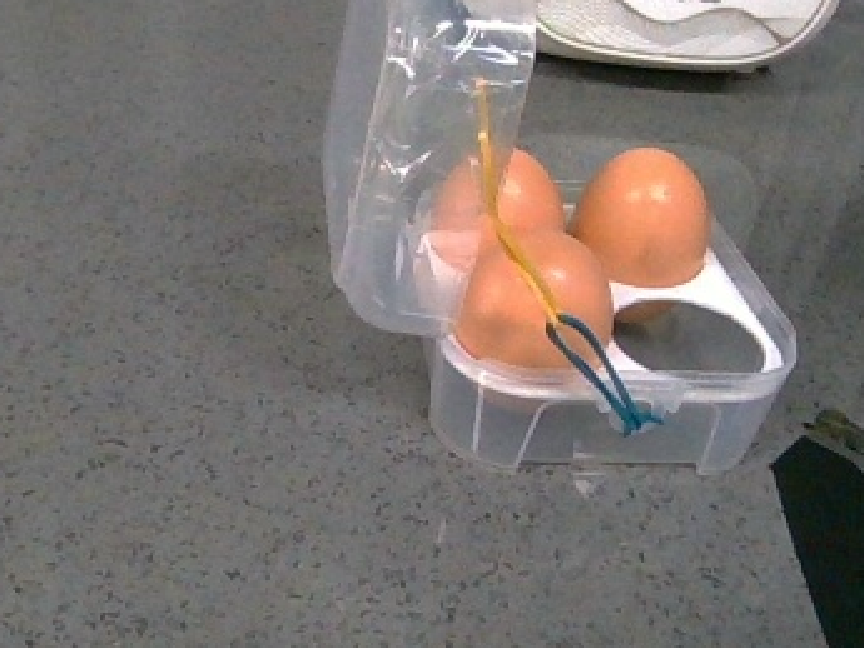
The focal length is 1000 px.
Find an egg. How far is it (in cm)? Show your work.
Pixel: (644, 221)
Edges: (604, 168), (692, 274)
Span in the image = √((692 − 604)² + (274 − 168)²) = 138 px
True span ≈ 4.2 cm
Distance = focal length × true span / span in the image = 1000 × 4.2 / 138 = 30.4 cm
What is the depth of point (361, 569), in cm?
24.6
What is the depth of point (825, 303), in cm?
36.2
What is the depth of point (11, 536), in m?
0.249
